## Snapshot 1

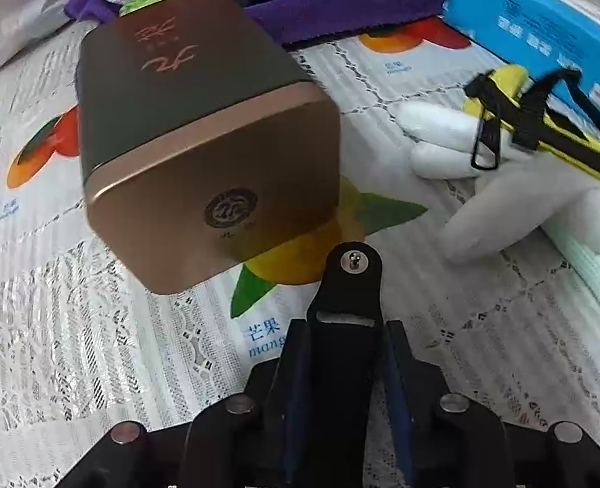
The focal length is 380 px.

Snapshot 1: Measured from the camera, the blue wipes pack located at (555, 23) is 16 cm away.
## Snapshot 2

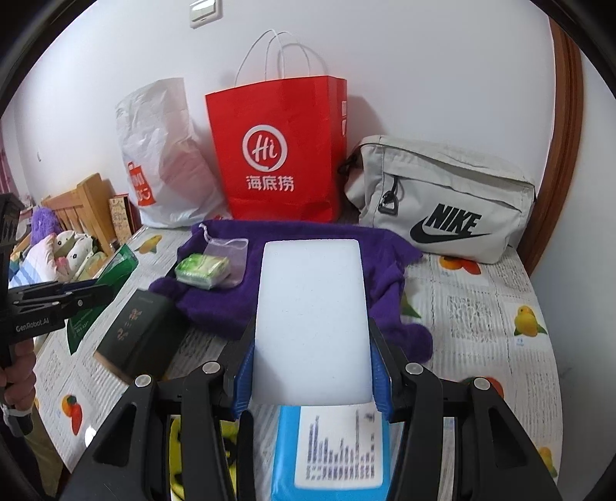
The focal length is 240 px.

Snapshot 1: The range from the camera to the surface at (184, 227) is 11 cm.
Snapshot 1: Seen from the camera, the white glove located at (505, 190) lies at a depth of 12 cm.
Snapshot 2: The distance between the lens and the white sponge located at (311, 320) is 10 cm.
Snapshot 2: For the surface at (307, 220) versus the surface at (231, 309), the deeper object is the surface at (307, 220).
